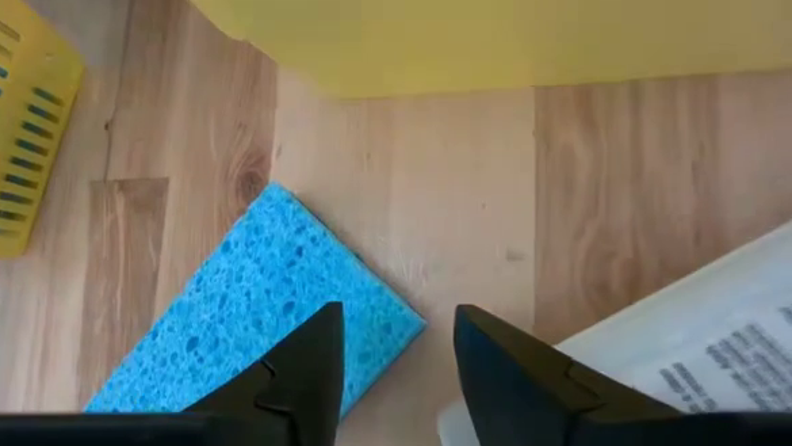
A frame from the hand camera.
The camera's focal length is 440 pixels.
In the image, the blue sponge seen at <282, 269> is, relative to the small yellow basket seen at <4, 75>, on the right.
the on-screen vertical direction for getting the blue sponge seen at <282, 269> to the small yellow basket seen at <4, 75> is up
